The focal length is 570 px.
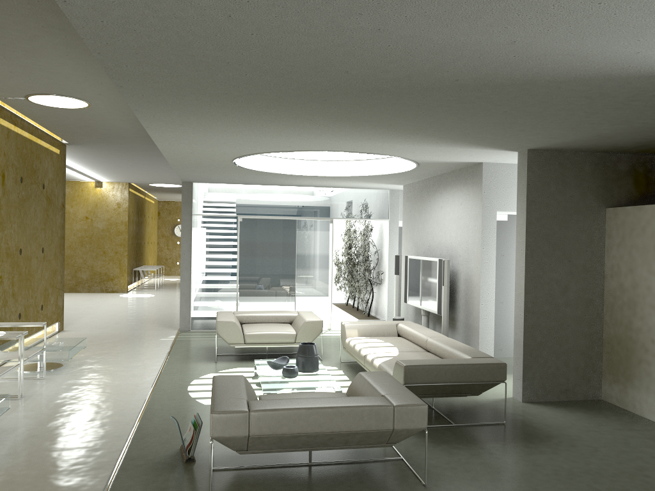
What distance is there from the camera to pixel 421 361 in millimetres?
5285

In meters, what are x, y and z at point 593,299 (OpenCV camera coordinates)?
(2.91, 0.59, 6.20)

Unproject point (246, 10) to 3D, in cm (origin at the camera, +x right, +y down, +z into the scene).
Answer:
(-36, -104, 250)

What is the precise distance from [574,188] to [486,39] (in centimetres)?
385

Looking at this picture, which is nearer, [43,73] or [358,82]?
[358,82]

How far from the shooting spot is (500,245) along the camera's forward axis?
7.29 meters

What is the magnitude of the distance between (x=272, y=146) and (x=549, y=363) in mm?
3796

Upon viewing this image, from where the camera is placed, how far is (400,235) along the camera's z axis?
11212mm

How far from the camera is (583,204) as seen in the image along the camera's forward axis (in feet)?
20.2

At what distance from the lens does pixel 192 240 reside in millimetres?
10299

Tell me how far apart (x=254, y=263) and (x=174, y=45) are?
7.64 metres

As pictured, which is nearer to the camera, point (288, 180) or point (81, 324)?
point (288, 180)

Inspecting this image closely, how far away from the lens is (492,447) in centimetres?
471

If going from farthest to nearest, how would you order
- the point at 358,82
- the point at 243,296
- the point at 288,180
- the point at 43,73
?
the point at 243,296
the point at 288,180
the point at 43,73
the point at 358,82

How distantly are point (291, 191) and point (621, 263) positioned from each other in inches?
241

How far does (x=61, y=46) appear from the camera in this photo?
15.9 ft

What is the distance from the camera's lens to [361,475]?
408 centimetres

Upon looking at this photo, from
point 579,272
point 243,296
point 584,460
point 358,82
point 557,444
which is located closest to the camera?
point 358,82

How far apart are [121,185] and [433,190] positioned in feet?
37.0

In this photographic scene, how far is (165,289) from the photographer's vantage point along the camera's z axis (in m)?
18.4

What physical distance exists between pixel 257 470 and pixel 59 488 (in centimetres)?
133

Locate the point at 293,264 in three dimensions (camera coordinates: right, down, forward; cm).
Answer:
(-63, 35, 1060)

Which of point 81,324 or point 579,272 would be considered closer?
point 579,272
